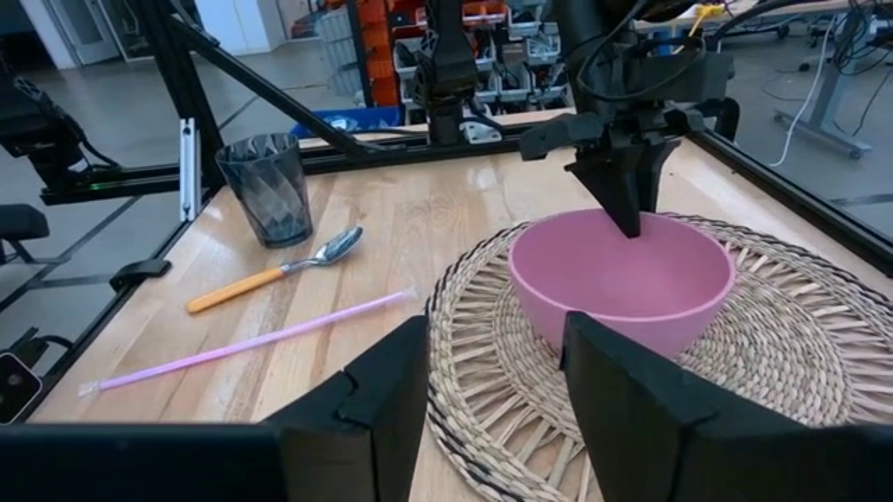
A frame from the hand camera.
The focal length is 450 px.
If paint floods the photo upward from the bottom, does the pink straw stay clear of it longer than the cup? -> no
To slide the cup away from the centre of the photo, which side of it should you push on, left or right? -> right
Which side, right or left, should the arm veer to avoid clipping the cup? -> right
